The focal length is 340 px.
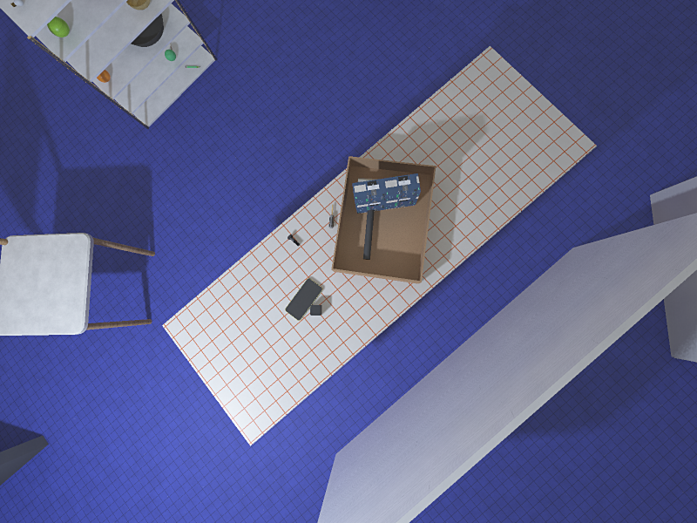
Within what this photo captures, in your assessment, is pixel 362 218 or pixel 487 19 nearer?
pixel 362 218

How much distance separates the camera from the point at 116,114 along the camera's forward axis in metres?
2.086

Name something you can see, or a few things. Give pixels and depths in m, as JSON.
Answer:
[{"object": "box", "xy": [386, 193], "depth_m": 1.081}, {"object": "phone", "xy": [303, 299], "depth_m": 1.215}]

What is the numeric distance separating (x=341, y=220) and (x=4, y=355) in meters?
2.180

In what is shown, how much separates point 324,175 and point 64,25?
1.282m

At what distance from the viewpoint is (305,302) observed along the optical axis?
121.4 centimetres

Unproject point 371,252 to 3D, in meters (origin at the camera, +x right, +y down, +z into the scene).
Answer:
(0.082, -0.032, 1.221)

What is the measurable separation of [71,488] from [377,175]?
2.278m

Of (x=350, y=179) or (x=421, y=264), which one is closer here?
(x=421, y=264)

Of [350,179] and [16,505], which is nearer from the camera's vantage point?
[350,179]

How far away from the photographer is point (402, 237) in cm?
121.9

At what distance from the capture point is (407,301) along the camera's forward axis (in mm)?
1194

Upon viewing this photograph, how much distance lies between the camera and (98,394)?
74.30 inches

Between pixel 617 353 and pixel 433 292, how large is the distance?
93.5 centimetres

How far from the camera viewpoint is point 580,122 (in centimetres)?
185.2

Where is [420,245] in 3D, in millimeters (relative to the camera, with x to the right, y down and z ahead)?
(253, -57, 1210)

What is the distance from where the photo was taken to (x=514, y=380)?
103.3 cm

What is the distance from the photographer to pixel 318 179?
193.3 cm
